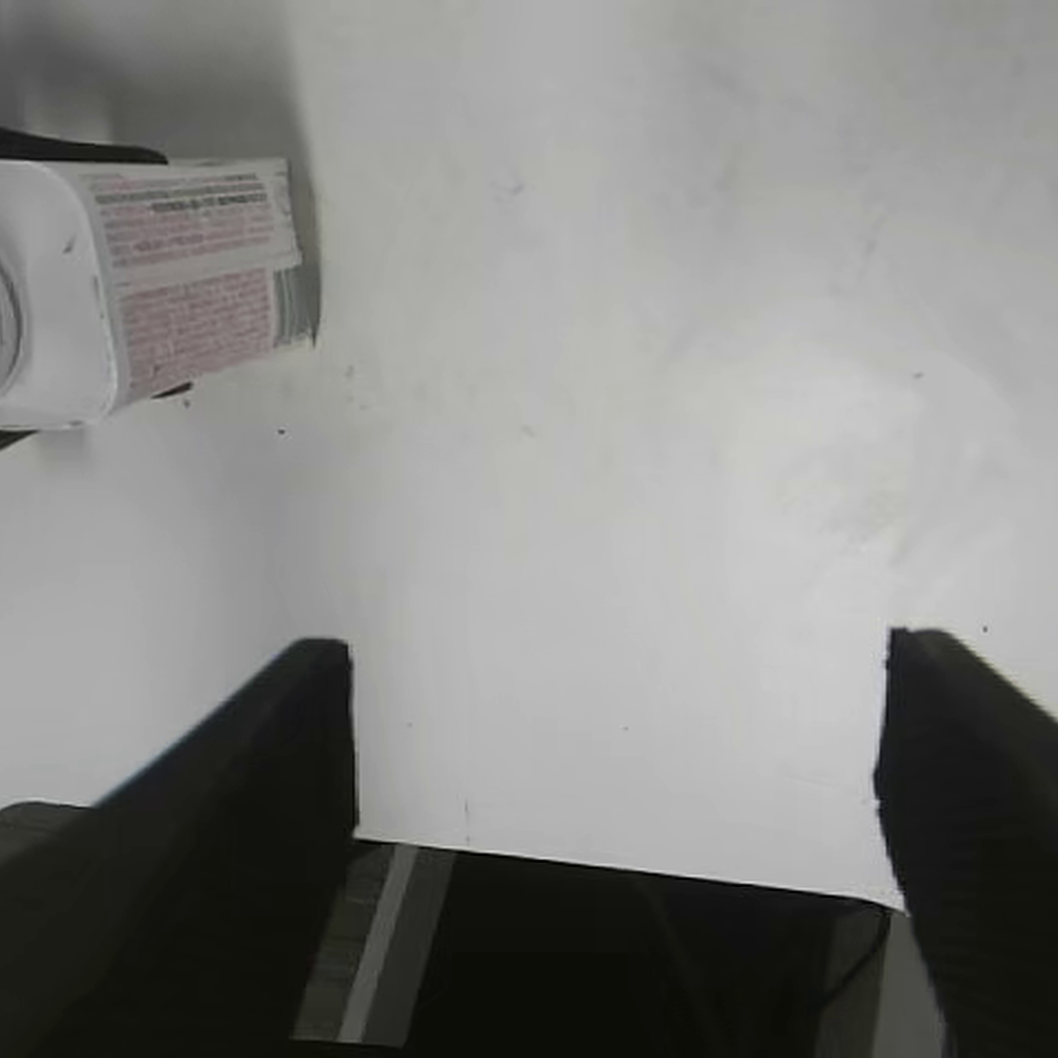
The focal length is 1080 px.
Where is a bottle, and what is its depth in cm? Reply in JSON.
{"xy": [117, 287], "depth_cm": 22.6}
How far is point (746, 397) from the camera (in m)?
0.289
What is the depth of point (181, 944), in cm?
7.8
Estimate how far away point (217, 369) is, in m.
0.263
